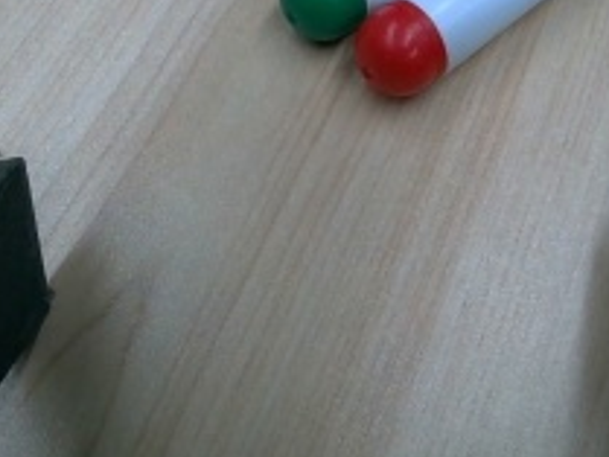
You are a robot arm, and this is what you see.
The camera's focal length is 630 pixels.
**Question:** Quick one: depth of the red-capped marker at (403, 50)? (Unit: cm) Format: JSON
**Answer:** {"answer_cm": 9.6}

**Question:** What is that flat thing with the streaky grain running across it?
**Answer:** It looks like a wooden or wood-effect tabletop.

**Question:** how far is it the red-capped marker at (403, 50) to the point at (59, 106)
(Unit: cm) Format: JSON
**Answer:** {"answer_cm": 5.8}

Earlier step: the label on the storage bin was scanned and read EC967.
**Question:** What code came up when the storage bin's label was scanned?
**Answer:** The storage bin's label read EC967.

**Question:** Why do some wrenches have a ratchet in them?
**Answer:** A ratchet lets you keep turning a fastener by swinging the handle back and forth without lifting the tool off.

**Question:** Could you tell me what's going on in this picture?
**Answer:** Two pale sticks that look like markers, one with a rounded red end and one with a rounded green end, lie at the top of a light wood-grain surface, with a dark angular shape at the left edge.

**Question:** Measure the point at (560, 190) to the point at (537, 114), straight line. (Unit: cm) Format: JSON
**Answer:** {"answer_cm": 1.4}

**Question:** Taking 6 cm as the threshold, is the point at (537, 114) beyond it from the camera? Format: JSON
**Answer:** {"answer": true}

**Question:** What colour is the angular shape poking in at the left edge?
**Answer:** It is very dark, almost black.

